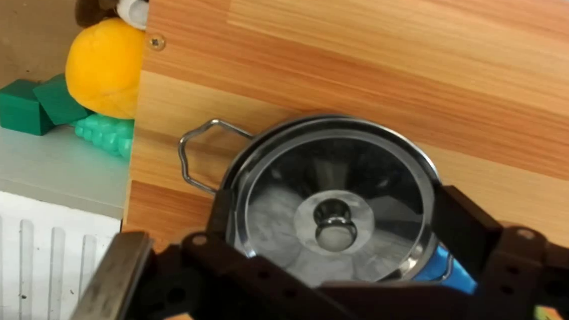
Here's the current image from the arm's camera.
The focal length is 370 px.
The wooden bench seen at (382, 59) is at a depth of 0.18 metres.
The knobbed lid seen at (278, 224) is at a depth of 0.16 metres.
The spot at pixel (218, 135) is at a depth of 0.19 metres.
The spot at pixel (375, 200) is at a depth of 0.16 metres.
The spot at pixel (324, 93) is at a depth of 0.18 metres.
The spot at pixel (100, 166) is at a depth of 0.26 metres.
